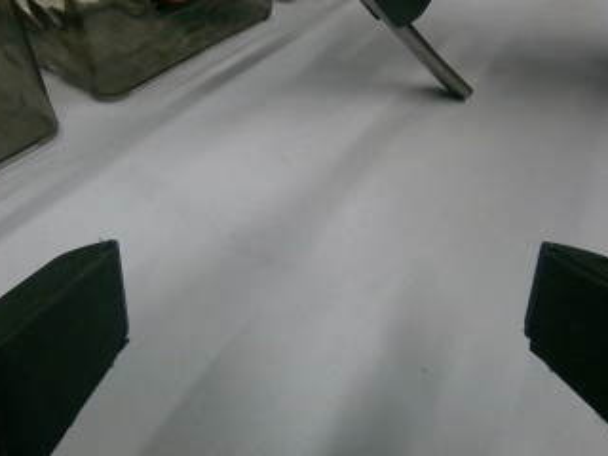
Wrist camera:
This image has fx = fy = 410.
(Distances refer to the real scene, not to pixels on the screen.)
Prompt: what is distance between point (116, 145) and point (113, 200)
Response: 34 millimeters

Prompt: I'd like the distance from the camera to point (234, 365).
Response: 127 millimeters

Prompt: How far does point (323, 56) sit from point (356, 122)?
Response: 71 millimeters

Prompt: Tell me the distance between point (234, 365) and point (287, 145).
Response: 111 millimeters

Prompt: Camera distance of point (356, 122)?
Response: 219 millimeters

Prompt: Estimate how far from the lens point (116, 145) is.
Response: 183 millimeters

